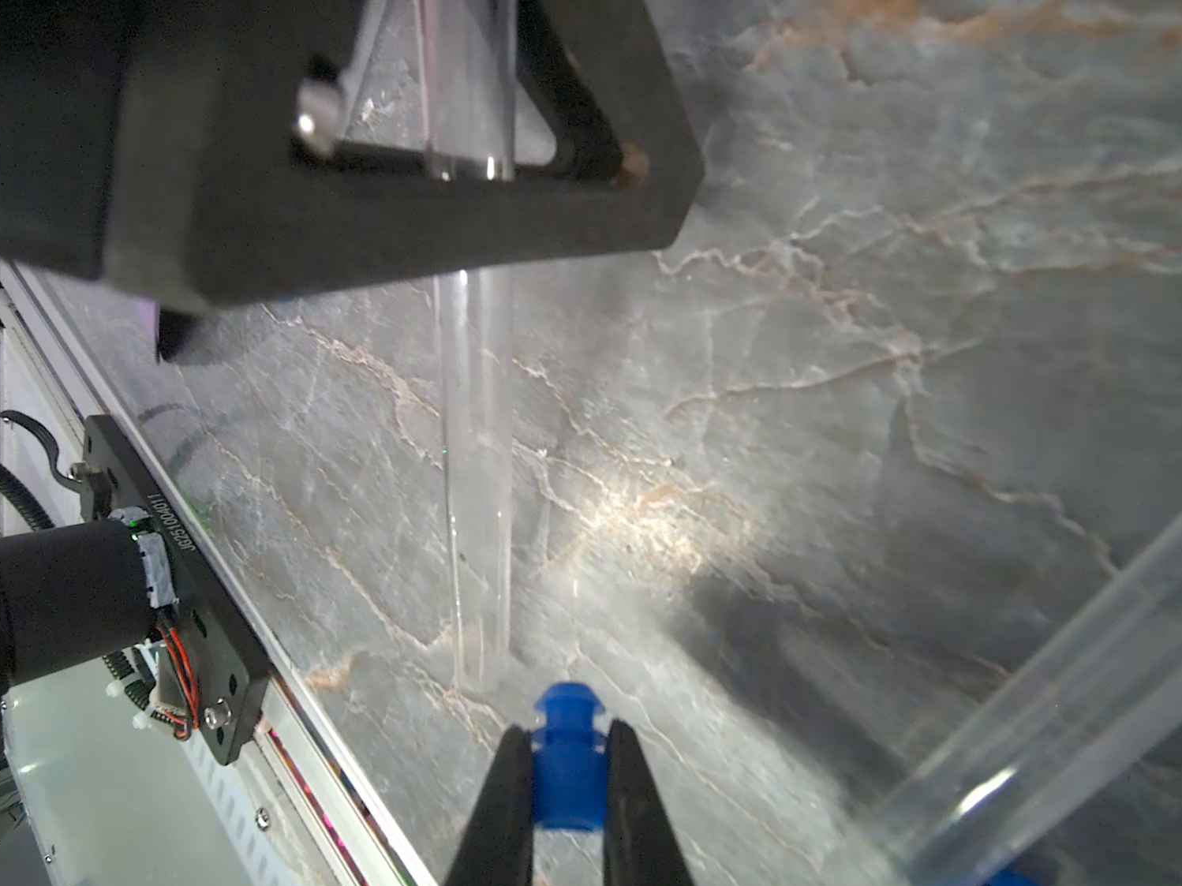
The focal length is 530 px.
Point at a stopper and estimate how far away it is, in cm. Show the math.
Pixel: (570, 786)
Edge pixels: (534, 758), (605, 757)
Size in the image = sqrt((605 - 534)^2 + (758 - 757)^2) = 71 px
Actual size: about 1.1 cm
Depth = focal length * actual size / size in the image = 530 * 1.1 / 71 = 8.2 cm
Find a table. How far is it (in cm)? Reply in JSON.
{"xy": [865, 329], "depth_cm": 9.4}
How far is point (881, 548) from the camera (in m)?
0.096
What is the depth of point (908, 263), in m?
0.089
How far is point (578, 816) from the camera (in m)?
0.080
